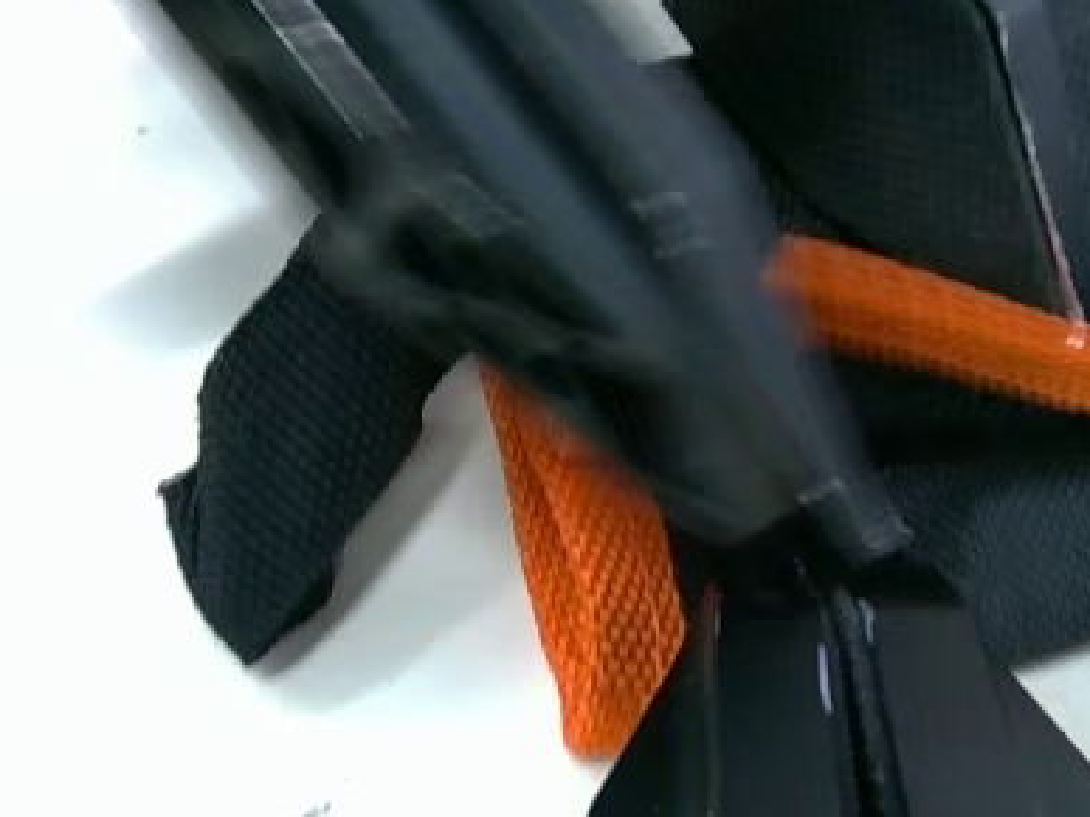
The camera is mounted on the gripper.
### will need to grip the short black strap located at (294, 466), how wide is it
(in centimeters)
It's about 1.8 cm across.

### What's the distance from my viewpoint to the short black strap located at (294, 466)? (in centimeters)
Somewhere near 10.4 cm.

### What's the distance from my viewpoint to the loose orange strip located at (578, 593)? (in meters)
The loose orange strip located at (578, 593) sits about 0.100 m away.

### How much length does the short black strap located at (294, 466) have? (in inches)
Probably 1.2 in.

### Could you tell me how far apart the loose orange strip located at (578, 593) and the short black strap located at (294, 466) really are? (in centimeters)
3.0 cm

